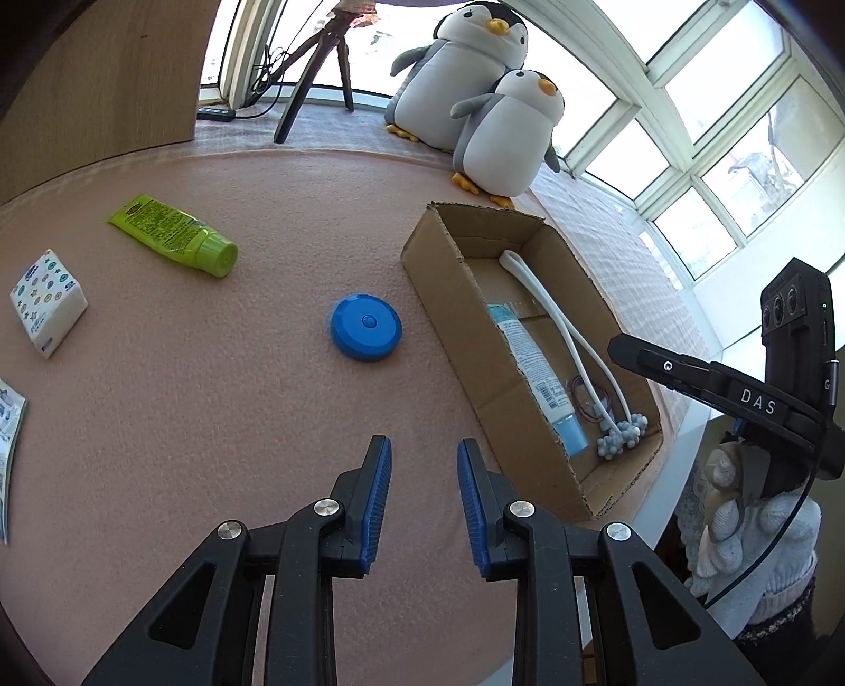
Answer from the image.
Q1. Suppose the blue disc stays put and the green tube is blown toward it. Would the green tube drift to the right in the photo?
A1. Yes.

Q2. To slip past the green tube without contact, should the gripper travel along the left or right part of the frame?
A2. Right.

